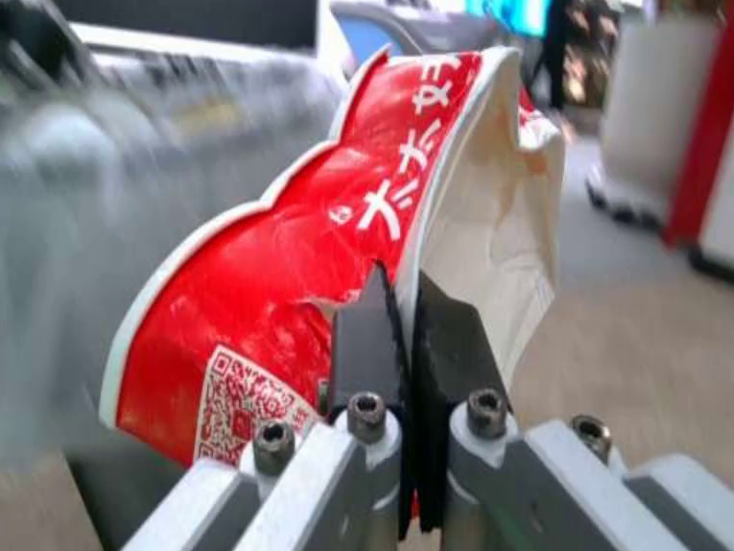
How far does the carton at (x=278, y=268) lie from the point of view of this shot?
5.2 in

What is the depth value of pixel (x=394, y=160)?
6.0 in

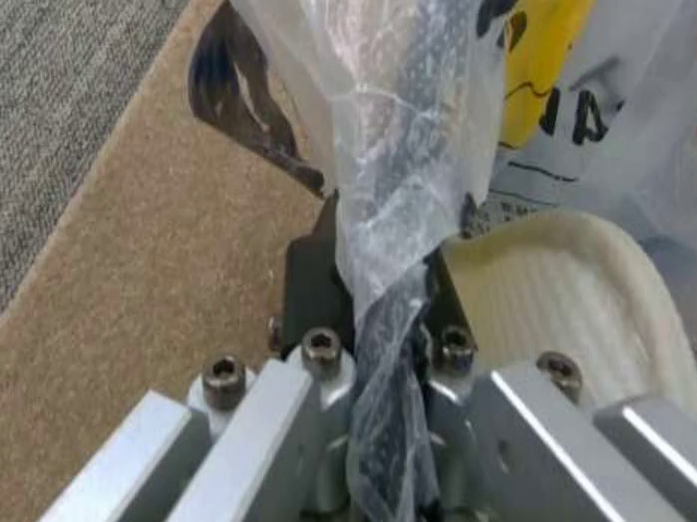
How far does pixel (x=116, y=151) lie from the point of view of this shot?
14.3 in

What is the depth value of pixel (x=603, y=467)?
2.9 in

